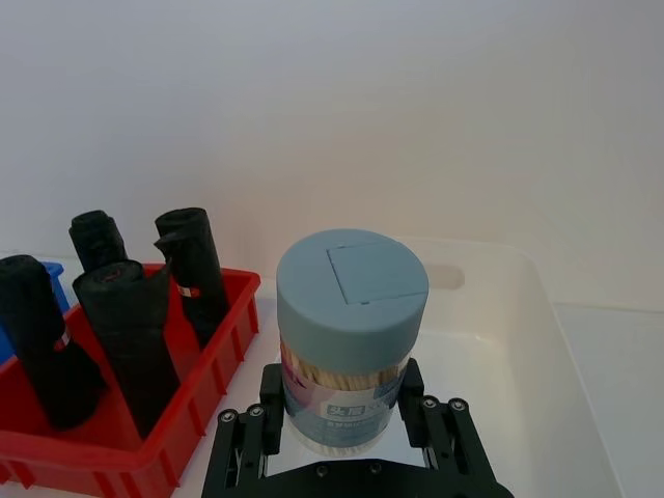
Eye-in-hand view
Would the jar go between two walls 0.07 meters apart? yes
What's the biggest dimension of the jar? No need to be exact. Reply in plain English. The estimate for the length of the jar is 0.08 meters.
